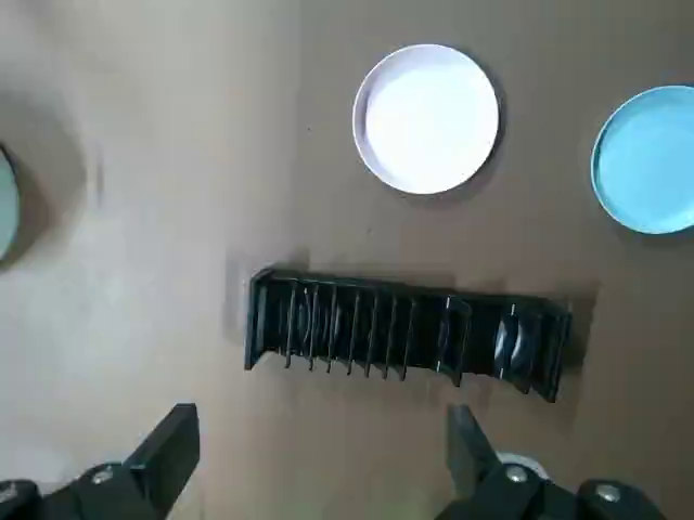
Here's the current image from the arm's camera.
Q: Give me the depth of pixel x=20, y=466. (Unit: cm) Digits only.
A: 64.8
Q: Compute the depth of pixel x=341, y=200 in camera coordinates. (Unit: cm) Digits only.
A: 57.2
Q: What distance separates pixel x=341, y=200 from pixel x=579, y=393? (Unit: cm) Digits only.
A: 44.1
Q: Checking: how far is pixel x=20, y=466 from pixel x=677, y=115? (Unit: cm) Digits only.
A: 106.9
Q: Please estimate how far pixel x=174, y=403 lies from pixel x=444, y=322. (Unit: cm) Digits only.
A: 41.5
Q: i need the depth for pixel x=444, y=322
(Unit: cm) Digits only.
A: 55.0
